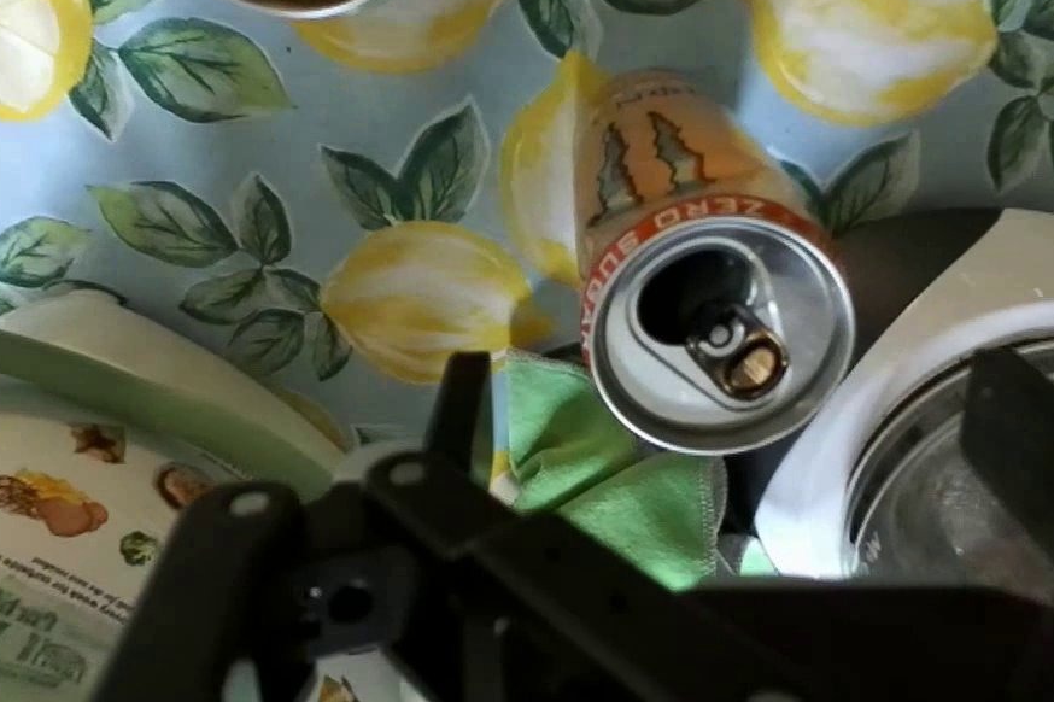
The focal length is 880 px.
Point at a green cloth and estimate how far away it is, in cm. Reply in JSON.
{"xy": [643, 498], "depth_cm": 32.9}
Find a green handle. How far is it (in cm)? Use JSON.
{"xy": [160, 410], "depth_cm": 27.1}
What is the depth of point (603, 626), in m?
0.081
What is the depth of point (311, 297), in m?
0.345
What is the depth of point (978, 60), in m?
0.309
